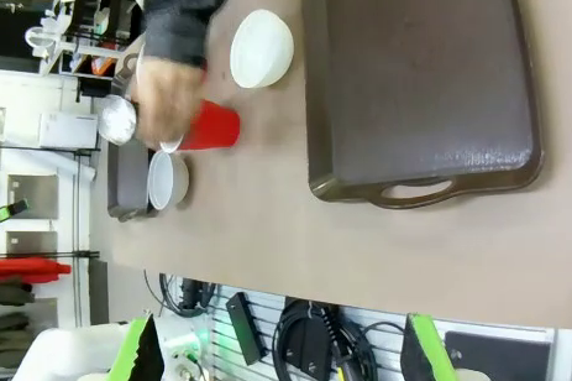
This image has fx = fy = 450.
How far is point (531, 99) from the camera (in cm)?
34.4
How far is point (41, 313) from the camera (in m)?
3.742
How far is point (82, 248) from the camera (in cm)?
401.4
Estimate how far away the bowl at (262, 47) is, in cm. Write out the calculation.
Real size ≈ 10.8 cm
Opposite edges: (249, 88), (274, 14)
Size in pixels = √((274 − 249)² + (88 − 14)²) = 78 px
Distance from the camera = focal length × real size / size in pixels = 450 × 10.8 / 78 = 62.3 cm
